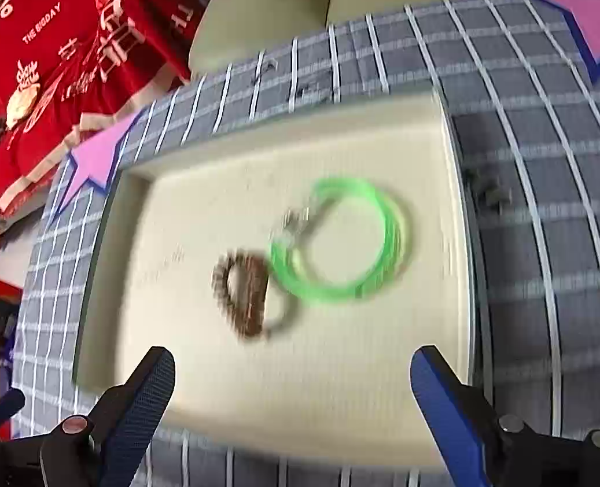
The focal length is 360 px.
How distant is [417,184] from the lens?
0.700 ft

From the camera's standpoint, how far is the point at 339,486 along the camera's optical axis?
0.552ft

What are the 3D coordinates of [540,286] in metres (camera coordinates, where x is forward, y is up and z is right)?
(0.163, -0.022, 0.132)

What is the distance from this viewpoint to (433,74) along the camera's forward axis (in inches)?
9.38

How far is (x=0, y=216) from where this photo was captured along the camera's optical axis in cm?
127.8

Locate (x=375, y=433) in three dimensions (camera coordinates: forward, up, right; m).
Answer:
(0.171, -0.103, 0.042)

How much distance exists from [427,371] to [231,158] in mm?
239

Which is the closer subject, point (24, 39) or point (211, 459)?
point (211, 459)

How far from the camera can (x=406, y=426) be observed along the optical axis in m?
0.166

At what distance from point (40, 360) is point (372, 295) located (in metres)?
0.397

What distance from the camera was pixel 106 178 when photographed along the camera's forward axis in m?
0.383

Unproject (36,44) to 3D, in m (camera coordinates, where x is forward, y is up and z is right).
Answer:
(1.101, 0.929, -1.190)

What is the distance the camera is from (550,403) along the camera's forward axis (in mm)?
138

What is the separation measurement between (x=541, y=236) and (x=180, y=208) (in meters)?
0.272

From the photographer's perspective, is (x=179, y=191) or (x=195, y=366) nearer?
(x=195, y=366)

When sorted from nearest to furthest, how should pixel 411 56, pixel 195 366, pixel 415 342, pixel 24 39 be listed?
pixel 415 342
pixel 195 366
pixel 411 56
pixel 24 39

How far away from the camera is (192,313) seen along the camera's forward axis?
24.8cm

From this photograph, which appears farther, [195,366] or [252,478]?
[195,366]

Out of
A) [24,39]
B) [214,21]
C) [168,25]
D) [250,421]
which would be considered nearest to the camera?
[250,421]

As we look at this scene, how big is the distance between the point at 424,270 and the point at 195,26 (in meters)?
0.721

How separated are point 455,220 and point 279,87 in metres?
0.198

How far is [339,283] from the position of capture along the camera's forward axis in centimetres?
21.0

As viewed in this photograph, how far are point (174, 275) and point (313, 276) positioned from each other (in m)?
0.119
